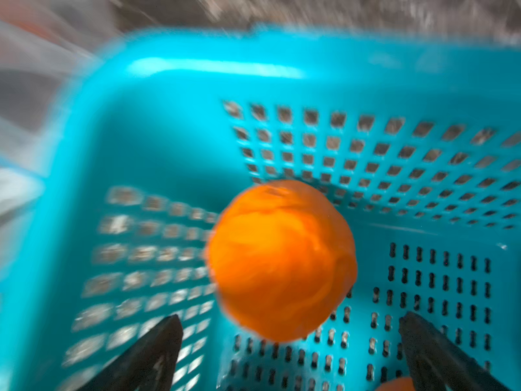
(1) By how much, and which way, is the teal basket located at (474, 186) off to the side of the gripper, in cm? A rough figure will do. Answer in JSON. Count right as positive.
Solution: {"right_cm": 9}
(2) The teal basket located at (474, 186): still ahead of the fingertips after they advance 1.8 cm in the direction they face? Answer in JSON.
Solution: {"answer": true}
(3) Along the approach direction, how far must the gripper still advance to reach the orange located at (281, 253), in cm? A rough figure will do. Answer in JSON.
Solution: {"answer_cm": 1}
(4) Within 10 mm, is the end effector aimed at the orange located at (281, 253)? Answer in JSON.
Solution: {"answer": false}
